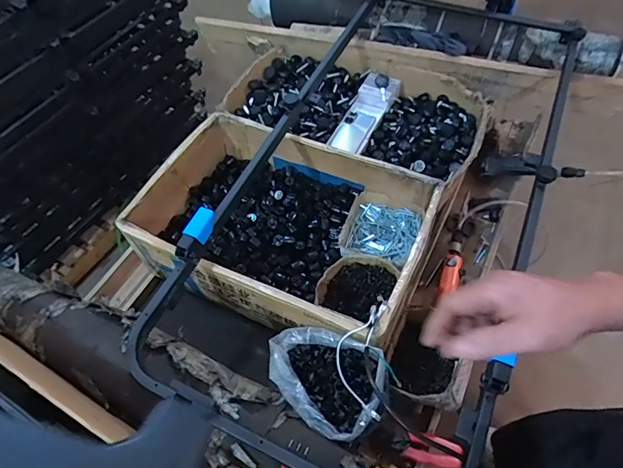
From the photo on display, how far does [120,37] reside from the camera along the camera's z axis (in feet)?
6.318

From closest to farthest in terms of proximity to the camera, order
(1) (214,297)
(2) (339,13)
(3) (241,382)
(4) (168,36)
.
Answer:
1. (3) (241,382)
2. (1) (214,297)
3. (2) (339,13)
4. (4) (168,36)

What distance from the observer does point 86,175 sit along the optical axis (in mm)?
1725

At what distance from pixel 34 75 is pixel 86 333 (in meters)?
1.020

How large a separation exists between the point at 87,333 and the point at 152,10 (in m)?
1.537

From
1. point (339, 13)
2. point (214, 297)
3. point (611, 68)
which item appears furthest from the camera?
point (339, 13)

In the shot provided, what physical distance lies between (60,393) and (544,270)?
1.876 metres

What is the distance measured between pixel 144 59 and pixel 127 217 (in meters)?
1.490

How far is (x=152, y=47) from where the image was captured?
1904 mm

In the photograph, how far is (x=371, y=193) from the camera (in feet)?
2.997

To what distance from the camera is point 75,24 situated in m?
1.895

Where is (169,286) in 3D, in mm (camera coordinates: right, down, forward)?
(-216, 80, 655)

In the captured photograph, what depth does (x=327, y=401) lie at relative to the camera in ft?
2.042

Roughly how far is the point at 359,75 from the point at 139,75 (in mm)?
1375

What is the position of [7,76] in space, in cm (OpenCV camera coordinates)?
(-87.3, -45.0, 123.6)

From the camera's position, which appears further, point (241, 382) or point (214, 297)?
point (214, 297)

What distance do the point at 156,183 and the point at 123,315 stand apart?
27.7cm

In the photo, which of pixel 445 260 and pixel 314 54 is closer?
pixel 445 260

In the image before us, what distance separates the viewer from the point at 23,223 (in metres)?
1.665

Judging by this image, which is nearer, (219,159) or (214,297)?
(214,297)

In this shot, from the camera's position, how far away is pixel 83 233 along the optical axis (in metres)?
1.700

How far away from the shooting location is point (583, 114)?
1018mm

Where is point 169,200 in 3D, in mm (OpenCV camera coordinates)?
(-291, -69, 882)
